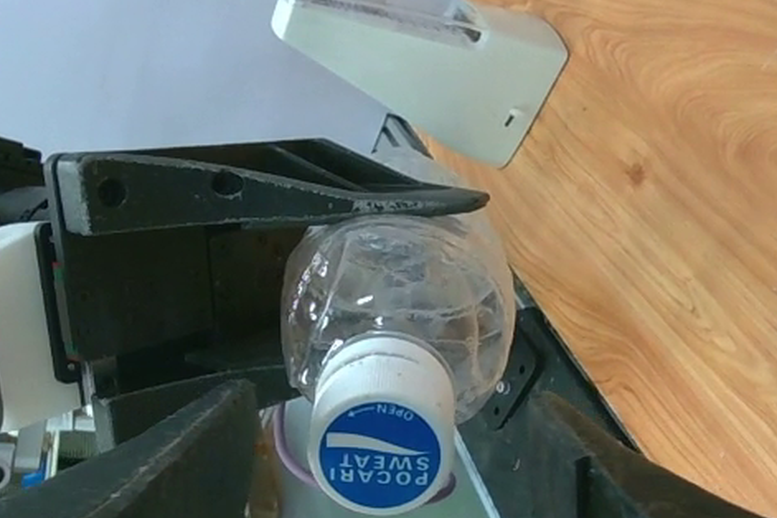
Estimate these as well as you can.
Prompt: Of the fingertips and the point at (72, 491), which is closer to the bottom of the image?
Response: The point at (72, 491) is nearer the bottom of the image than the fingertips.

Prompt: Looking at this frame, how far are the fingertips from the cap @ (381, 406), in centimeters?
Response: The gap is 1.0 centimeters.

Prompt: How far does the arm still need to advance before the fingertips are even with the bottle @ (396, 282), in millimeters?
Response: Around 41 millimeters to go.

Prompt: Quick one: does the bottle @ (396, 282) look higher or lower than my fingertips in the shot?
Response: In the shot, the bottle @ (396, 282) appears higher than the fingertips.

